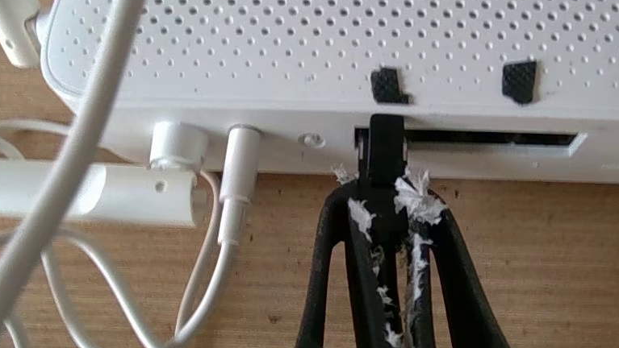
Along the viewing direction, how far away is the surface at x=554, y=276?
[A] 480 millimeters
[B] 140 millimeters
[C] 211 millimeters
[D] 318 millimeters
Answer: [B] 140 millimeters
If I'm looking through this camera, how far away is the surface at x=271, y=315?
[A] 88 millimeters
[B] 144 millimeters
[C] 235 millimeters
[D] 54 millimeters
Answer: [B] 144 millimeters
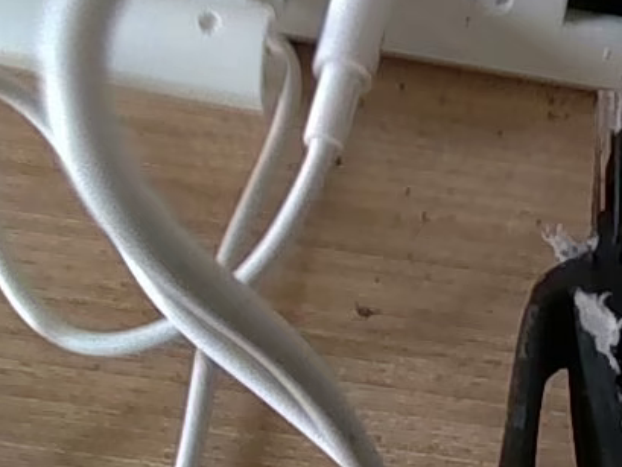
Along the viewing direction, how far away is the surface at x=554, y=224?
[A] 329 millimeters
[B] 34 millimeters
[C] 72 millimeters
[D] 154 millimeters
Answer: [D] 154 millimeters
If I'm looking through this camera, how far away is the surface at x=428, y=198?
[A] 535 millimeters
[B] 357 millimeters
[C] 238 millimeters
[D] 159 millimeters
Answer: [D] 159 millimeters
